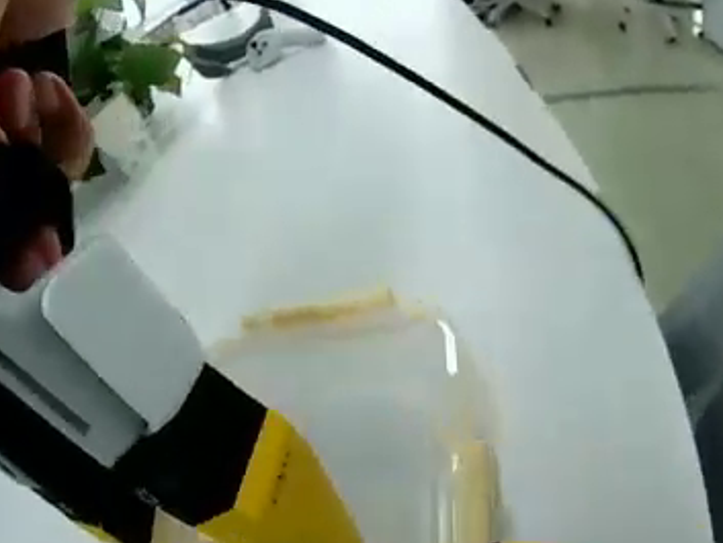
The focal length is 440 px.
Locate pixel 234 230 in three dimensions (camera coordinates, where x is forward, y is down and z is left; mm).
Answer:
(362, -37, 108)

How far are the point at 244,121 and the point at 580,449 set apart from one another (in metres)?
0.511

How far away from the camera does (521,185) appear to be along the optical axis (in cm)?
27.9

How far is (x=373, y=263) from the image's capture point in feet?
0.911

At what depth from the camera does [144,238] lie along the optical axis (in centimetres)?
42.7

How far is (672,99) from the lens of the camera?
1.470 m

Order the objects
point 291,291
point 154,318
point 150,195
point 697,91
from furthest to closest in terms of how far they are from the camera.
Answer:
point 697,91, point 150,195, point 291,291, point 154,318

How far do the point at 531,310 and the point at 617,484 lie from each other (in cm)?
10.0

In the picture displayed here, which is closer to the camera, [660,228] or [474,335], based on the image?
[474,335]

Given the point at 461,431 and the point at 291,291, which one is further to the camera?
the point at 291,291

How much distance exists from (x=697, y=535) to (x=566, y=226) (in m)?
0.186

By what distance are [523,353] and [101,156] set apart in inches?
23.25

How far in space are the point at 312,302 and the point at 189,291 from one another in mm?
123

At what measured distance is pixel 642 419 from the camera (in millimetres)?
158

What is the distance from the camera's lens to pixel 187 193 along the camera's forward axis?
17.71 inches

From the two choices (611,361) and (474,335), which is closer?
(611,361)

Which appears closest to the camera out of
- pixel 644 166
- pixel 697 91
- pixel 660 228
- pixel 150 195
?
pixel 150 195

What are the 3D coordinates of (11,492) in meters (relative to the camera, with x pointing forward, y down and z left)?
(0.281, 0.195, 0.351)

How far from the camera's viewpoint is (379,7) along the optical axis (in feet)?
2.330

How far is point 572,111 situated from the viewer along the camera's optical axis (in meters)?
1.592

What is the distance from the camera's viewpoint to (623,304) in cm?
19.8

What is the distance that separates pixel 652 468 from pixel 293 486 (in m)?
0.156

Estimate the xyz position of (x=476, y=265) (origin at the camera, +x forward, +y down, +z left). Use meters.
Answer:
(0.248, -0.005, -0.066)
